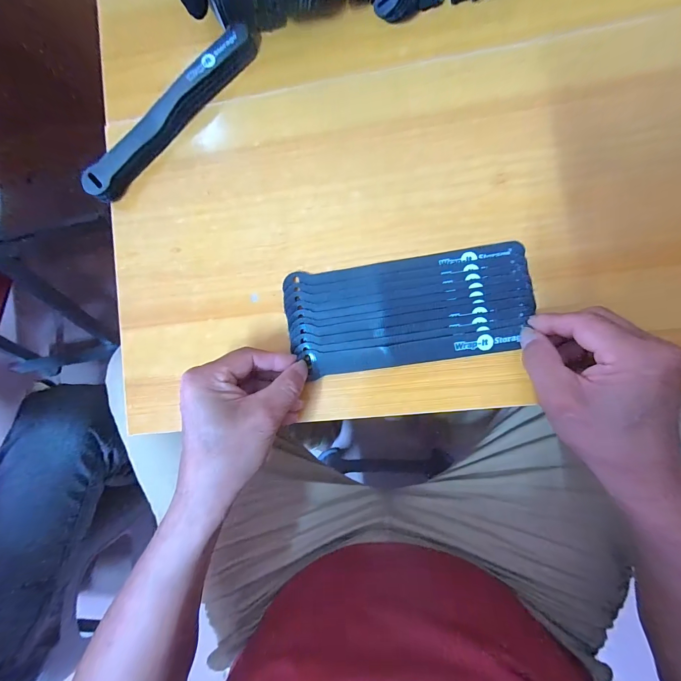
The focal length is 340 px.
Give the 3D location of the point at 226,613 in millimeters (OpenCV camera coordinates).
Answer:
(-122, 294, 370)

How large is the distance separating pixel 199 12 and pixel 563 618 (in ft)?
2.09

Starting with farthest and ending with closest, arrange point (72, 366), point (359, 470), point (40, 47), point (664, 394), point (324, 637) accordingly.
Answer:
point (72, 366) > point (359, 470) > point (40, 47) > point (324, 637) > point (664, 394)

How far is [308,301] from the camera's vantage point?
0.30 meters

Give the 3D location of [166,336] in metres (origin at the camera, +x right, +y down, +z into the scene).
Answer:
(-0.160, -0.004, 0.317)

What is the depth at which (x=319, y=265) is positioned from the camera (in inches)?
12.00

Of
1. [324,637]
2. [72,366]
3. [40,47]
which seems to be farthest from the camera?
[72,366]

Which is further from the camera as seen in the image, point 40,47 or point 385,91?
point 40,47

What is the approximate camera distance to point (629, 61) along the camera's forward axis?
0.28 m

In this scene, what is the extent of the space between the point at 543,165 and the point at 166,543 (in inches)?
15.86

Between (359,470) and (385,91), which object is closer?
(385,91)

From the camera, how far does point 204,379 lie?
241 mm

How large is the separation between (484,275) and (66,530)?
0.62m

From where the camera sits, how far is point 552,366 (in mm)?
241

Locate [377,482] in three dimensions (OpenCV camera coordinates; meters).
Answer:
(0.083, 0.314, 0.765)

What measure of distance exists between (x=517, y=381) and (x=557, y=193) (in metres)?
0.16

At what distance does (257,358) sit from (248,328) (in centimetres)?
5.3

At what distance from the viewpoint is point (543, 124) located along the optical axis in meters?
0.28

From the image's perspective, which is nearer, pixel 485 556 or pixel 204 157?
pixel 204 157

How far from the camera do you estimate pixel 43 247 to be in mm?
950

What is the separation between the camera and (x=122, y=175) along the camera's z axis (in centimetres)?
31.3

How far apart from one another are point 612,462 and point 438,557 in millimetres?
221

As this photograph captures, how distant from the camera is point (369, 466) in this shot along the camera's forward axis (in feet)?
2.56
